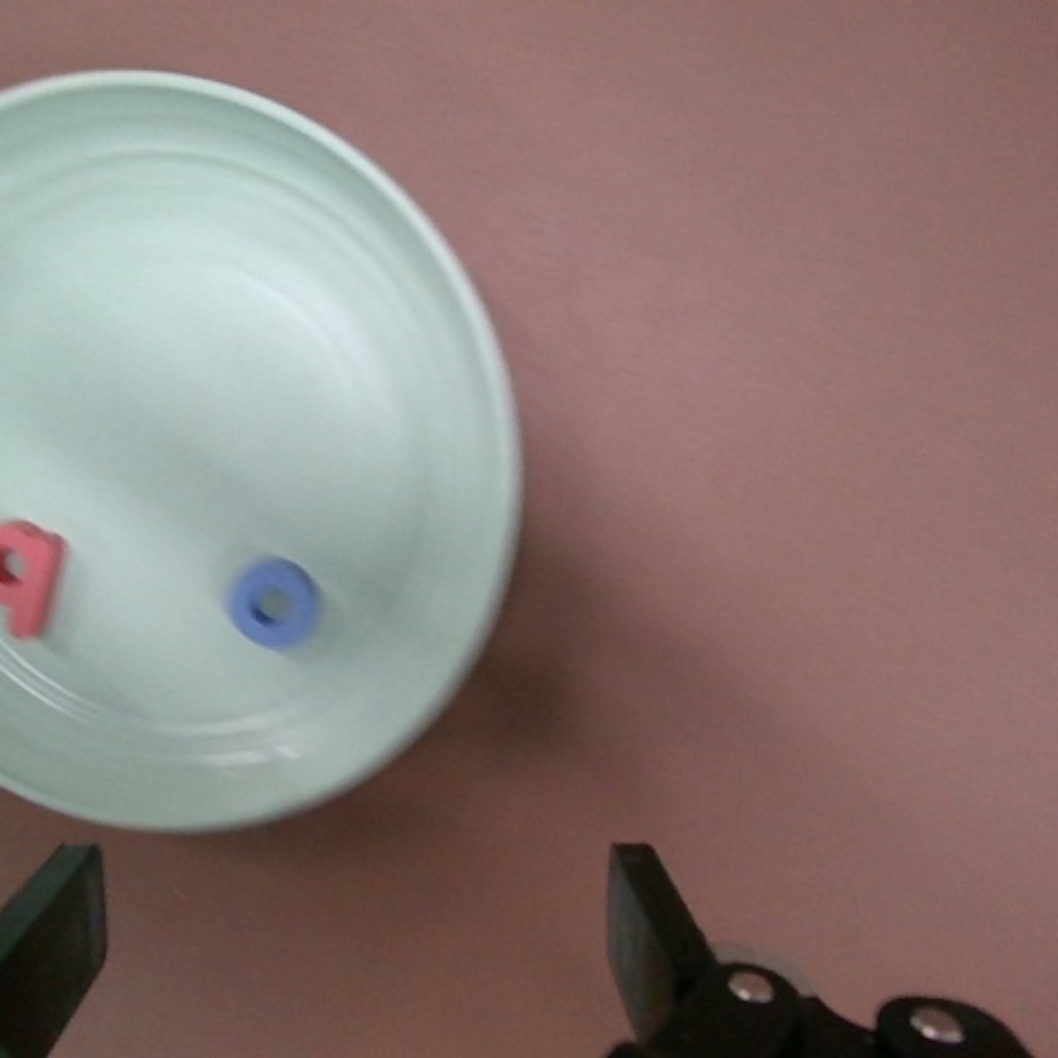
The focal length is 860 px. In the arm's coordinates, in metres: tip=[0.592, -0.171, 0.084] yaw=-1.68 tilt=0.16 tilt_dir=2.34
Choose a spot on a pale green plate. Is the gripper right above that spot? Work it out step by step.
Pale green plate: at (128, 314)
Going straight down, the gripper lands at: (397, 724)
Gap right in the image ≈ -0.074 m
Gap up in the image ≈ 0.109 m
Image right, in the arm's axes = (cos(yaw), sin(yaw)) = (cos(-1.68), sin(-1.68)) = (-0.109, -0.994)
Image up, in the arm's axes = (-sin(yaw), cos(yaw)) = (0.994, -0.109)
Move = gap right * image right + gap up * image up = -0.074 * (-0.109, -0.994) + 0.109 * (0.994, -0.109) = (0.116, 0.062) m
New position = tip + move = (0.592, -0.171) + (0.116, 0.062) = (0.708, -0.109) m
Length of the move = sqrt(0.116^2 + 0.062^2) = 0.132 m
Lined up (within 0.02 m)? 0.132 >= 0.02, so no
